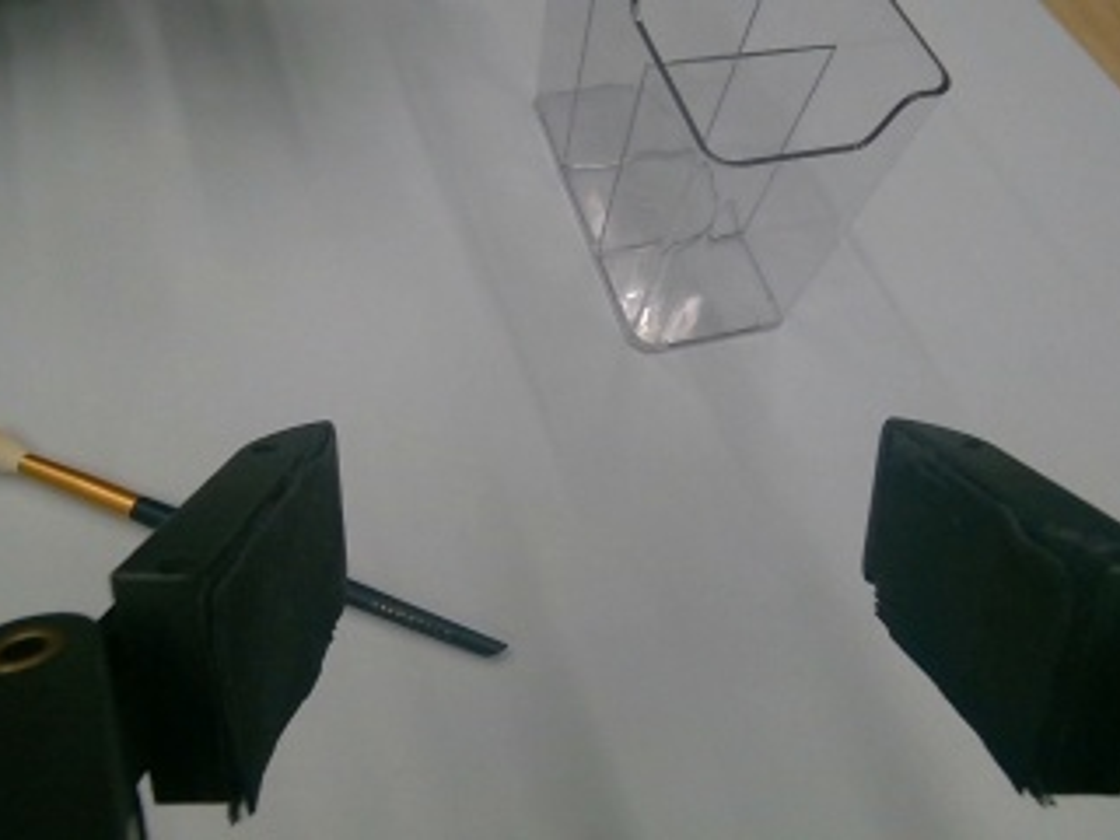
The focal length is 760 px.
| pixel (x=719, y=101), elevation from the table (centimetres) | 6.6 |
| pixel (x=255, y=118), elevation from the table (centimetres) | 0.0 |
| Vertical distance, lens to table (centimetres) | 21.5 |
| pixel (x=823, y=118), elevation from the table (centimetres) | 6.5 |
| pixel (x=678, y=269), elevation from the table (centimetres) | 4.5 |
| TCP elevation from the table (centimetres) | 11.3 |
